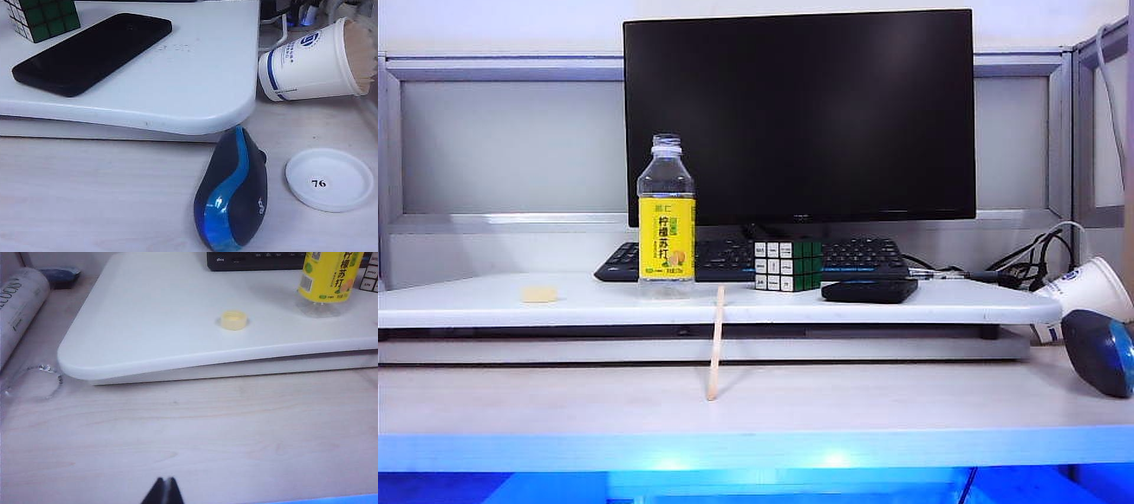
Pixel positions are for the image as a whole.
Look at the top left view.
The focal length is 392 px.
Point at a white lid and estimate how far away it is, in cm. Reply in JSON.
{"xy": [330, 178], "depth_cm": 32.7}
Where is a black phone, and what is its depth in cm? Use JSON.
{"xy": [92, 52], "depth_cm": 39.3}
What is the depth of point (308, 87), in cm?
37.0
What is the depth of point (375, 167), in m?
0.339
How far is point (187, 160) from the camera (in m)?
0.357
